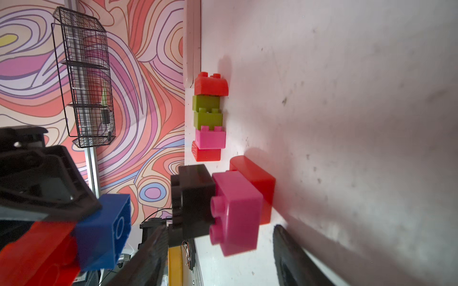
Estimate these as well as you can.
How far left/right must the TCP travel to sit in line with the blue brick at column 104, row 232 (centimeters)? left by 7.1 cm
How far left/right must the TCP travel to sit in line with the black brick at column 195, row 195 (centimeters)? left by 1.6 cm
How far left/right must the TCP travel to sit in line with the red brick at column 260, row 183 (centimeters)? right by 2.4 cm
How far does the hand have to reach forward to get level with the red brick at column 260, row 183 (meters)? 0.020 m
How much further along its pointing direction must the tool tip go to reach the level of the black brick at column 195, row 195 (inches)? 0.4 in
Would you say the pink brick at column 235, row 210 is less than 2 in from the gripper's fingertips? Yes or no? yes
